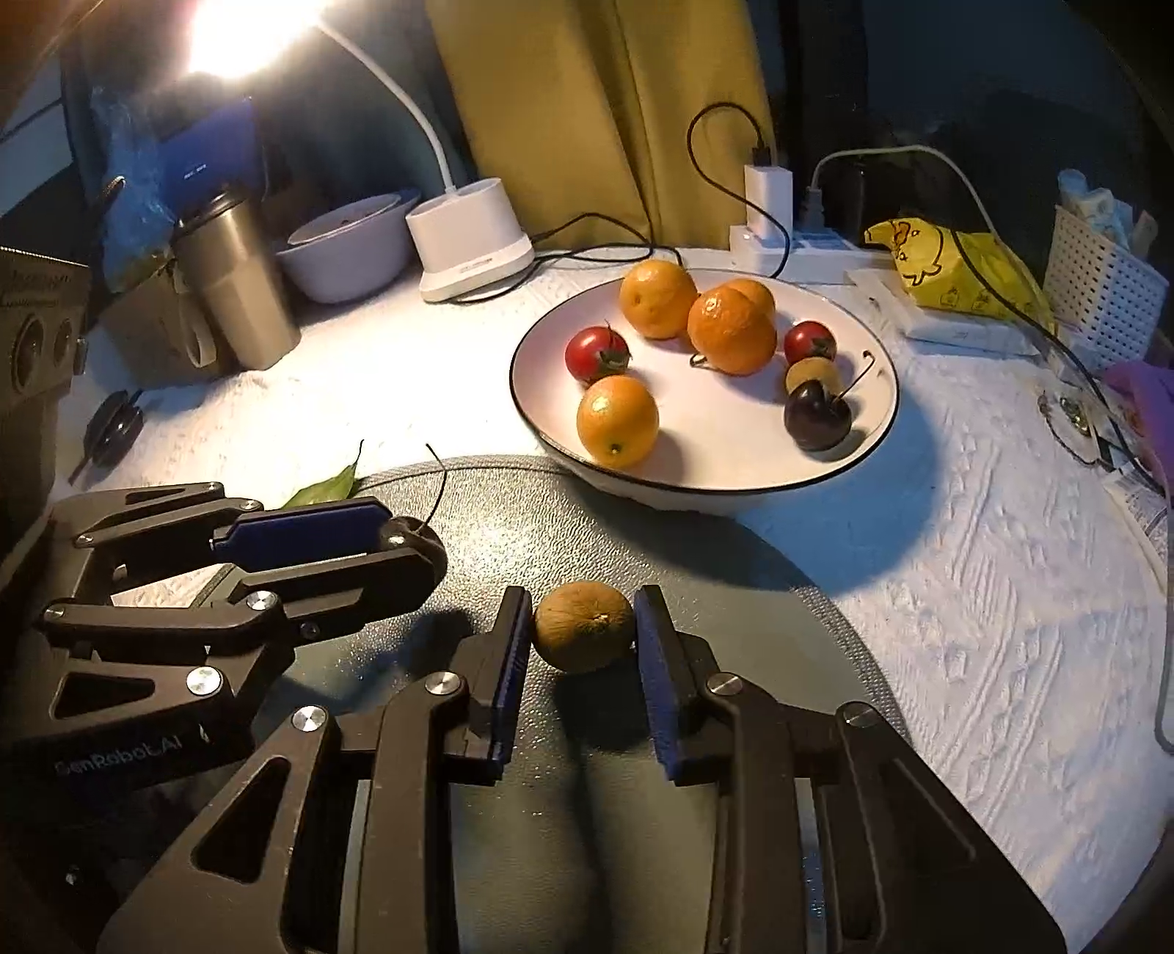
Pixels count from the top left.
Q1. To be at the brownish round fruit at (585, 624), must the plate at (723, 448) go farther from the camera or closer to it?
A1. closer

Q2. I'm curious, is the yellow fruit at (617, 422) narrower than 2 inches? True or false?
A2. true

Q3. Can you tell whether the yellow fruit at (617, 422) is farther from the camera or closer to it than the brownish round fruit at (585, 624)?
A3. farther

